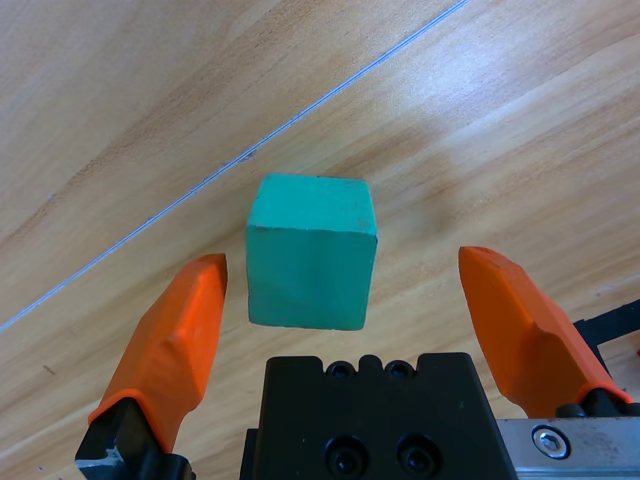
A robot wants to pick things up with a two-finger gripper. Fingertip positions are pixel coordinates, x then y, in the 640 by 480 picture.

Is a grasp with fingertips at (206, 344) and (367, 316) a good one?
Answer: No

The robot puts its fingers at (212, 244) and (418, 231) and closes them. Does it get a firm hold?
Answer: Yes

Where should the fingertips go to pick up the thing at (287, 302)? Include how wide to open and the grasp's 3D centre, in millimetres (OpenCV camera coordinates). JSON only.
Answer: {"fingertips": [[231, 230], [391, 237]], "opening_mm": 62, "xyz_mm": [-3, -4, 152]}

